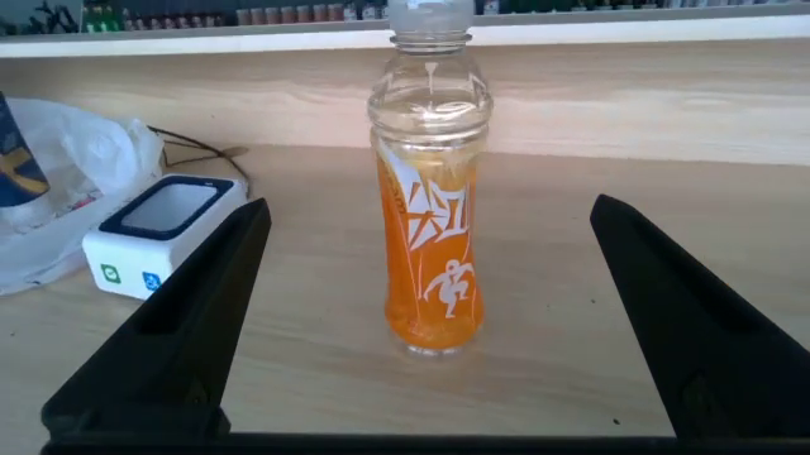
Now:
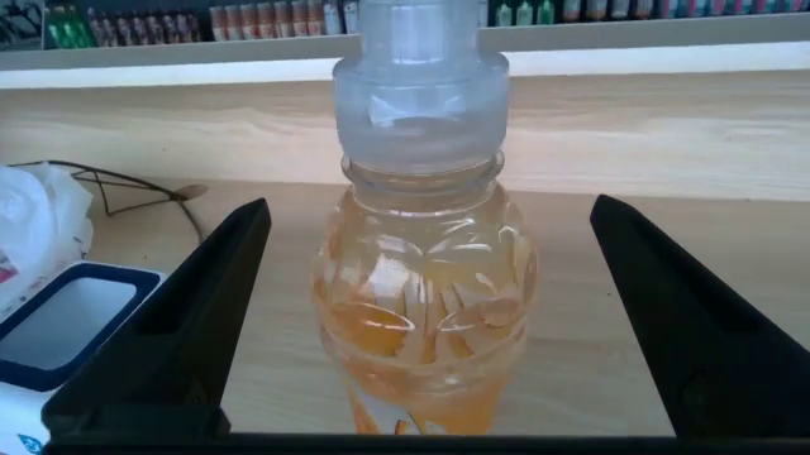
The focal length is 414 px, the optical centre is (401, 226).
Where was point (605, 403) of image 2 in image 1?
[558, 275]
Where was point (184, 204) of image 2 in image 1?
[231, 159]
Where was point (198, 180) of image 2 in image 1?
[240, 143]
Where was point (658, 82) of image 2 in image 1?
[618, 59]
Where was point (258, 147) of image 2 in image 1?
[293, 114]
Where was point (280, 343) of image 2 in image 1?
[316, 242]
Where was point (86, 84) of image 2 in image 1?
[164, 52]
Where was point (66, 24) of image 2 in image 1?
[102, 23]
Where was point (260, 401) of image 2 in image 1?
[304, 273]
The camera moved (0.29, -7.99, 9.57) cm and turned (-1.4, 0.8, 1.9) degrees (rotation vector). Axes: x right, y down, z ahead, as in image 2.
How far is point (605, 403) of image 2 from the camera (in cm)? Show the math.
Match in image 1: (558, 275)
Lens distortion: small
Corrected for the turn = (558, 275) rotated by (1.4, -0.8, -1.9) degrees = (552, 259)
Shift in y = 259 - 403 = -144 px
Pixels from centre = 259 - 226 = 33 px
Depth = (focal length * move down - pixels from centre * move ahead) / shift = (414 * (-7.99) - 33 * 9.57) / (-144) = (-3307.86 - 315.81) / (-144) = -3623.67 / (-144) = 25.2 cm
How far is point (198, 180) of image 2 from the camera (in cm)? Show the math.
Match in image 1: (240, 143)
Lens distortion: small
Corrected for the turn = (240, 143) rotated by (1.4, -0.8, -1.9) degrees = (230, 137)
Shift in y = 137 - 180 = -43 px
Pixels from centre = 137 - 226 = -89 px
Depth = (focal length * move down - pixels from centre * move ahead) / shift = (414 * (-7.99) - (-89) * 9.57) / (-43) = (-3307.86 - (-851.73)) / (-43) = -2456.13 / (-43) = 57.1 cm
